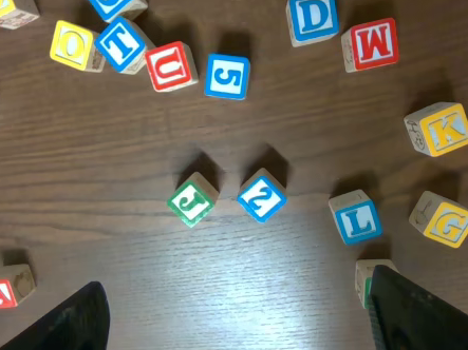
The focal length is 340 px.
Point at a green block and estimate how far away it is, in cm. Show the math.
Location: (190, 202)
Edge pixels: (177, 189), (203, 216)
Size in the image = sqrt((203 - 177)^2 + (216 - 189)^2) = 37 px
True size ≈ 3.1 cm
Distance from the camera = focal length * true size / size in the image = 340 * 3.1 / 37 = 28.5 cm
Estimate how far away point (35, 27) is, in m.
0.288
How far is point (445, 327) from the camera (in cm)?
6.2
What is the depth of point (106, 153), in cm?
30.8
